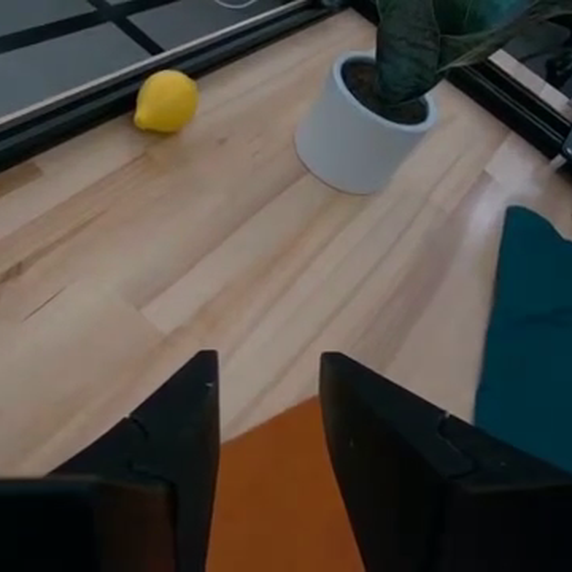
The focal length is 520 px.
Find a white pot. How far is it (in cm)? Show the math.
Location: (353, 145)
Edge pixels: (319, 96), (403, 159)
Size in the image = √((403 - 319)² + (159 - 96)²) = 105 px
True size ≈ 8.5 cm
Depth = focal length · true size / size in the image = 520 · 8.5 / 105 = 42.1 cm
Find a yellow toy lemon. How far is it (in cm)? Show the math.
Location: (169, 96)
Edge pixels: (162, 132), (172, 70)
Size in the image = √((172 - 162)² + (132 - 70)²) = 63 px
True size ≈ 4.8 cm
Depth = focal length · true size / size in the image = 520 · 4.8 / 63 = 39.6 cm
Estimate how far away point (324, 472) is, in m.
0.294
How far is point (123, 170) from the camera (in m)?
0.374
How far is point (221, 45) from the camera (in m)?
0.483
